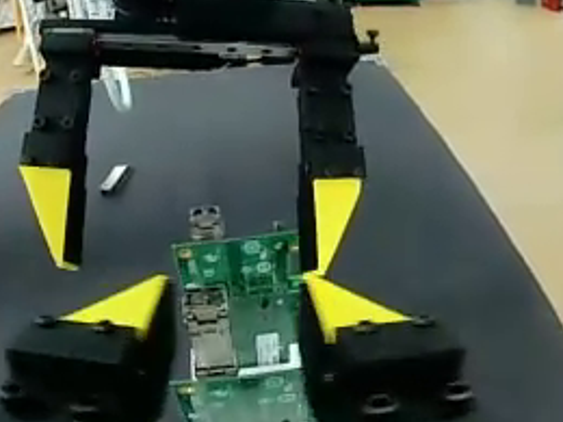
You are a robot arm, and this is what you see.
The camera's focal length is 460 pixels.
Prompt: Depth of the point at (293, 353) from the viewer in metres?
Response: About 0.294 m.

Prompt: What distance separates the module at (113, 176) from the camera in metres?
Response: About 0.501 m.

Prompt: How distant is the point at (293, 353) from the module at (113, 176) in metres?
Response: About 0.316 m.

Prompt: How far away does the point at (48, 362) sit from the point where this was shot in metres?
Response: About 0.073 m.

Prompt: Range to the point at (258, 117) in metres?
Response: About 0.607 m.

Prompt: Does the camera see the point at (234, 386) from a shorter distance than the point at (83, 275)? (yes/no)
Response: Yes.

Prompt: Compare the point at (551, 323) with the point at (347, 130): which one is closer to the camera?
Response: The point at (347, 130).

